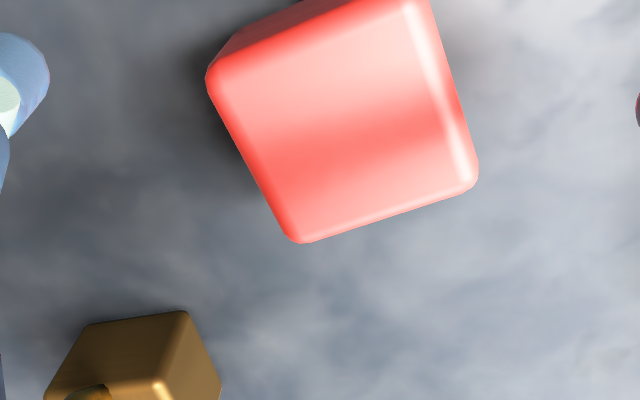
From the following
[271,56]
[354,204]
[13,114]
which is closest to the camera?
[13,114]

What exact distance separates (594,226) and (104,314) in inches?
9.55

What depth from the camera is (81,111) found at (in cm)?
21.9

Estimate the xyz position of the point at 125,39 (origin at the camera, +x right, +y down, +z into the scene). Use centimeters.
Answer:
(-7.5, -6.2, 20.3)

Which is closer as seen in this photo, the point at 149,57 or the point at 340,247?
the point at 149,57

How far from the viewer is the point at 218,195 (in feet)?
0.776

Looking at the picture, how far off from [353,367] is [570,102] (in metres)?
0.171

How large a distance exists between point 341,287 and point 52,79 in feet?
0.513

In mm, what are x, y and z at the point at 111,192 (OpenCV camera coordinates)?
(-94, -3, 238)

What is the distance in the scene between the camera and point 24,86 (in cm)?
10.4

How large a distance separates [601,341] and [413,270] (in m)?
0.107

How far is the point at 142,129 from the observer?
22.2 centimetres

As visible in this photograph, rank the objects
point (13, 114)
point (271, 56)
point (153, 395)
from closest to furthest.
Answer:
point (13, 114), point (271, 56), point (153, 395)

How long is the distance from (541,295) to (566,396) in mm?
76

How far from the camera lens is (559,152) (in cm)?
21.8

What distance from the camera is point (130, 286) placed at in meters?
0.266

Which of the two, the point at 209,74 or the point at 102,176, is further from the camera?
the point at 102,176

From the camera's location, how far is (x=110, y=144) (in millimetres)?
226

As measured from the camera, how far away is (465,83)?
8.10 inches

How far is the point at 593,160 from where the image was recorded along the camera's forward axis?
0.219m

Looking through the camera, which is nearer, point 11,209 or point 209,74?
point 209,74

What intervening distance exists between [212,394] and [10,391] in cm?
13.0

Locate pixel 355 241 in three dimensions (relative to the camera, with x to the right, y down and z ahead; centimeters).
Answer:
(1.6, 1.9, 24.6)
